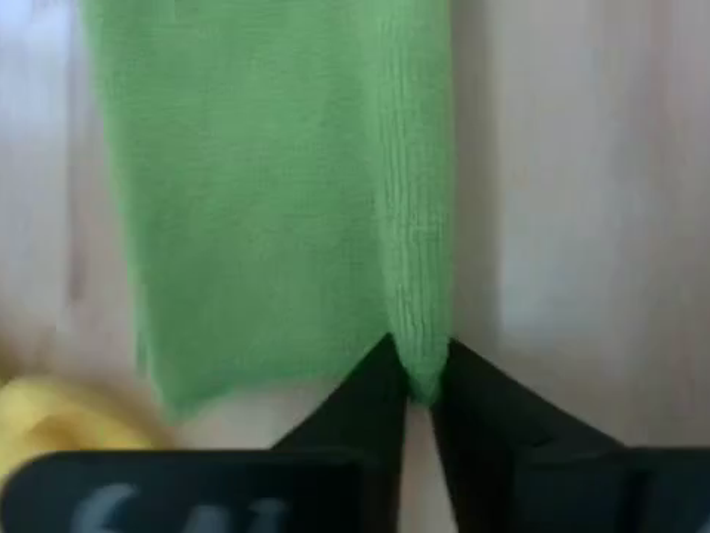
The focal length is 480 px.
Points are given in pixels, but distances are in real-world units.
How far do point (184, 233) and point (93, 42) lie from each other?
0.204 feet

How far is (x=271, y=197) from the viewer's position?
0.126 meters

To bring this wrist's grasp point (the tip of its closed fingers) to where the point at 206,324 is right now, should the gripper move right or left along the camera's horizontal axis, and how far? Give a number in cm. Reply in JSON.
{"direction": "left", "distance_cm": 5.4}

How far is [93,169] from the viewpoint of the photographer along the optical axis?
16.8cm

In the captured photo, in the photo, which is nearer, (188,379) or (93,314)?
(188,379)

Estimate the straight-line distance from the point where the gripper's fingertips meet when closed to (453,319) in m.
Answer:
0.012

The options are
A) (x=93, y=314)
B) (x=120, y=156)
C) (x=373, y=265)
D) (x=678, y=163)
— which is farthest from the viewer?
(x=93, y=314)

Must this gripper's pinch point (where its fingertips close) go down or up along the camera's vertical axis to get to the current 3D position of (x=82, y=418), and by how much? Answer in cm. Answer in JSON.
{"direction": "down", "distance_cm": 2.4}

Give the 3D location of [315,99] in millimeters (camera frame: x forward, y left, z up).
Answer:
(123, 10, 42)

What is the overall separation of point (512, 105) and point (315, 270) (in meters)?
0.060

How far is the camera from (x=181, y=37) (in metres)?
0.133

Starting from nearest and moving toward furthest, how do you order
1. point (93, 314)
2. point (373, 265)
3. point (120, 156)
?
point (373, 265) < point (120, 156) < point (93, 314)

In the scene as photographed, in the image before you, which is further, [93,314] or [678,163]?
[93,314]

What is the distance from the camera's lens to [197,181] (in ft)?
0.434

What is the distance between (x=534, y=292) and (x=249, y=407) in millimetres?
81

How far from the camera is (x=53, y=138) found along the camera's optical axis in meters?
0.179

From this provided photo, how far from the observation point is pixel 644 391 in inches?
3.57

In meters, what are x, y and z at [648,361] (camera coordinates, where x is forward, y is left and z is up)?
(0.091, -0.057, -0.019)

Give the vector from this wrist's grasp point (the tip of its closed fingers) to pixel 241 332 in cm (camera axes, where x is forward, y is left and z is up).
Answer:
(2.0, 4.3, 0.3)

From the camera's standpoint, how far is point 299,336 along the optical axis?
12.3cm

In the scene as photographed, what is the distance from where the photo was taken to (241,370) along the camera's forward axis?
0.422 feet

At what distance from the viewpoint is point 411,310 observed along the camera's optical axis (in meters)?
0.101

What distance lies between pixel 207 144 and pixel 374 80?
1.97 inches

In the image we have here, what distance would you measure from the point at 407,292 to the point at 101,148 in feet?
0.415

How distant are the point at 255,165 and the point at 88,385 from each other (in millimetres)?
99

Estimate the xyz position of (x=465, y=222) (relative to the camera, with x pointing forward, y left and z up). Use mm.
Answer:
(109, -25, 10)
